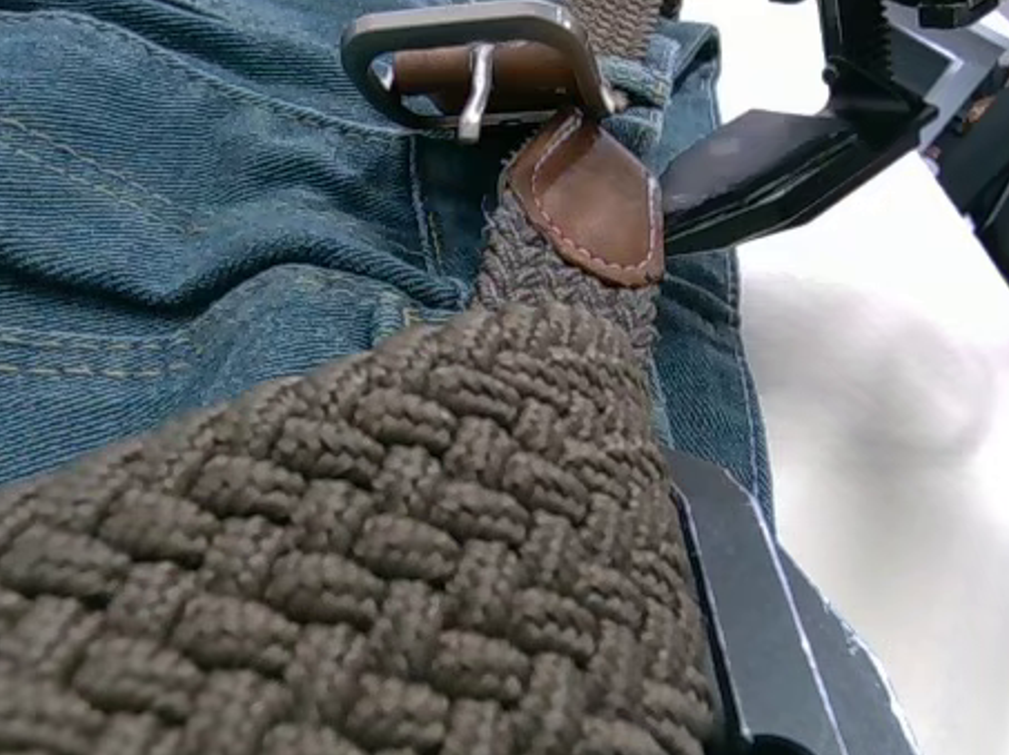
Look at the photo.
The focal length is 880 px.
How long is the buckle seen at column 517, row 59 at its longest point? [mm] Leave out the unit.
35
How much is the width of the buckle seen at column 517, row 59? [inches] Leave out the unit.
0.7
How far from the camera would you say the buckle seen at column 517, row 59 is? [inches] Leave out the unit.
5.1
